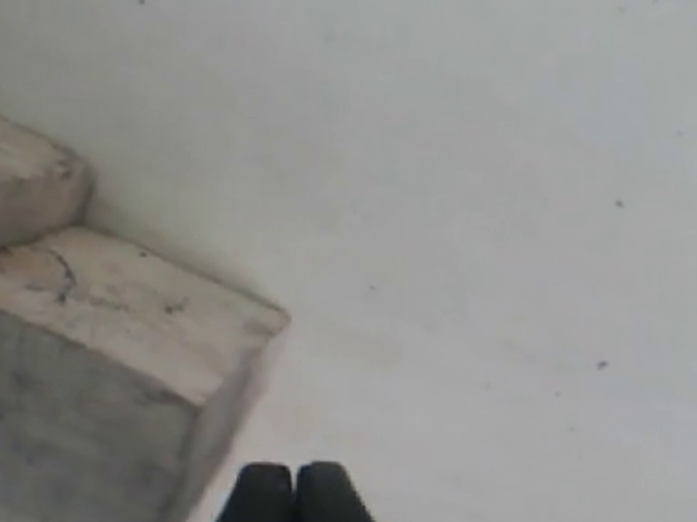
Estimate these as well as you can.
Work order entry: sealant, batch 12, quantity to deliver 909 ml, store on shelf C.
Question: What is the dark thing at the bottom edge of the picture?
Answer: It is the pair of dark fingertips of the gripper.

Question: What's the distance between the point at (x=169, y=125) and the point at (x=373, y=491) in centimeters?
Answer: 6.5

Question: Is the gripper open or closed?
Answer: The gripper looks closed or almost closed, with its two fingertips side by side.

Question: How far is the spot at (x=63, y=420) from where the picture was taken in centimeters?
Answer: 10.8

Question: Give the 3D distance separating the spot at (x=63, y=420) and the point at (x=314, y=224). Answer in centimeters.
Answer: 4.7

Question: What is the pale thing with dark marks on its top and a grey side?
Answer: It is a block that looks like wood or stone.

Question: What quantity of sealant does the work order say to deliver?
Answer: The work order says to deliver 909 ml of sealant.

